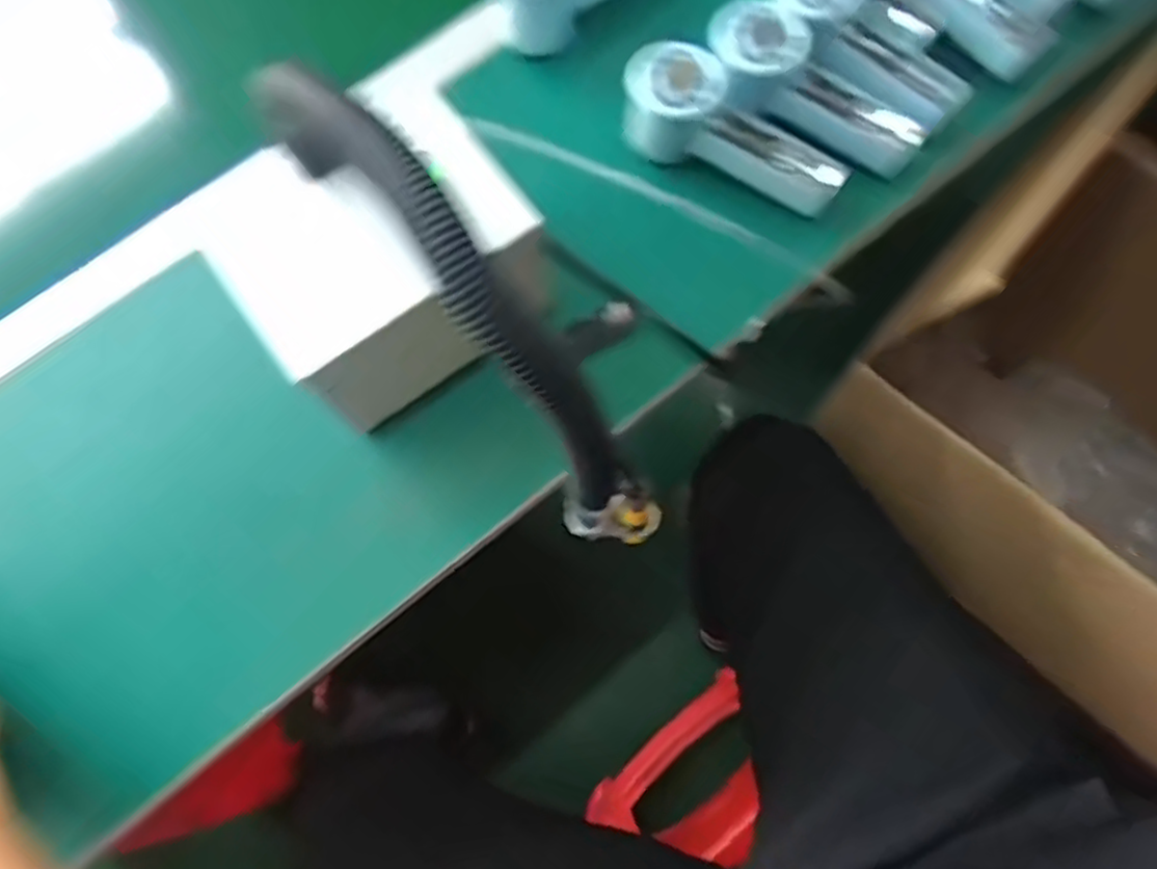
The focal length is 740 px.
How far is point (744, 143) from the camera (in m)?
0.483
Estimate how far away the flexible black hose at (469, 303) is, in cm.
36.3
